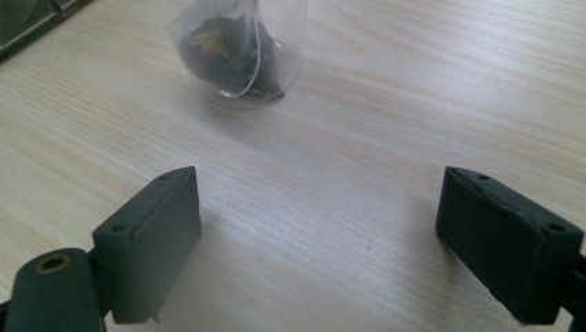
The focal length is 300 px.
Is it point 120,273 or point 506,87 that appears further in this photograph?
point 506,87

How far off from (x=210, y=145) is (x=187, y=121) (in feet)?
0.063

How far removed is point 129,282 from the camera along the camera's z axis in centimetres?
6.3

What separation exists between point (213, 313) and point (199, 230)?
0.030m

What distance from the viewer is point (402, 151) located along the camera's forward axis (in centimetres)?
13.2

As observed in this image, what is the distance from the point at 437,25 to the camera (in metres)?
0.167

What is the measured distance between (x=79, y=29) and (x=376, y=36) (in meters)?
0.173

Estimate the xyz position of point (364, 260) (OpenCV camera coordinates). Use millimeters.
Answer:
(26, 35, 111)

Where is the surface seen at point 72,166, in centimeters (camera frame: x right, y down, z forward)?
(-9.8, 0.0, 13.3)

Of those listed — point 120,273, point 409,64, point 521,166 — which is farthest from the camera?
point 409,64

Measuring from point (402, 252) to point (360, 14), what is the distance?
5.36 inches

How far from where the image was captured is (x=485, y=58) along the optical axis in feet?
0.509

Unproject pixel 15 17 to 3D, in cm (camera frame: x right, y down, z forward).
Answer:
(-15.8, -8.4, 17.1)

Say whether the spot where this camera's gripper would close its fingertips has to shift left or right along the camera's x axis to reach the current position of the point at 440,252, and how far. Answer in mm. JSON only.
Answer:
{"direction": "right", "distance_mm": 45}

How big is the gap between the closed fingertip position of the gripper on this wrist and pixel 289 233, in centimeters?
2.2

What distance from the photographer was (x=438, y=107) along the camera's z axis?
0.467 feet

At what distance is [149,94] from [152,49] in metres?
0.035

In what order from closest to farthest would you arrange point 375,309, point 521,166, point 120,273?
point 120,273
point 375,309
point 521,166

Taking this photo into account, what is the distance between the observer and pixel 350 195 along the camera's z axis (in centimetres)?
12.2

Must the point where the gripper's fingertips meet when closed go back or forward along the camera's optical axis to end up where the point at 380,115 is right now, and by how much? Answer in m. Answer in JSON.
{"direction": "forward", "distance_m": 0.028}

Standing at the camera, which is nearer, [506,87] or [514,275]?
[514,275]

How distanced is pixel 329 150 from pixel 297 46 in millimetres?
64

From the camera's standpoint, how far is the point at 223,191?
0.408 feet

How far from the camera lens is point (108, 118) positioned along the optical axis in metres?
0.145

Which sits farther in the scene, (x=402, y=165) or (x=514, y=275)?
(x=402, y=165)

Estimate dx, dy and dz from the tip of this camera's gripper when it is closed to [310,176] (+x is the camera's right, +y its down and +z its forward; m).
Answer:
(-0.001, -0.002, 0.014)

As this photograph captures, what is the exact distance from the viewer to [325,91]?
0.486 ft
